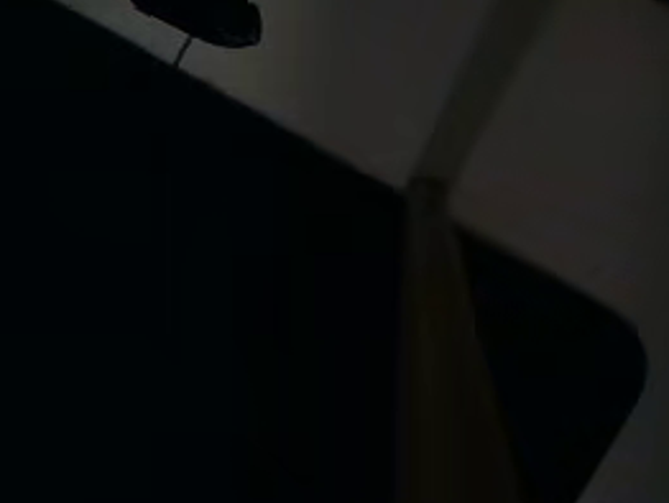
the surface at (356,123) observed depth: 26.8 in.
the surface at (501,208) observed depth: 26.5 in.
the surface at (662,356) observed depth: 26.8 in.
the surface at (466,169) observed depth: 26.5 in.
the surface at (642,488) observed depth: 27.9 in.
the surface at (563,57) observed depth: 25.2 in.
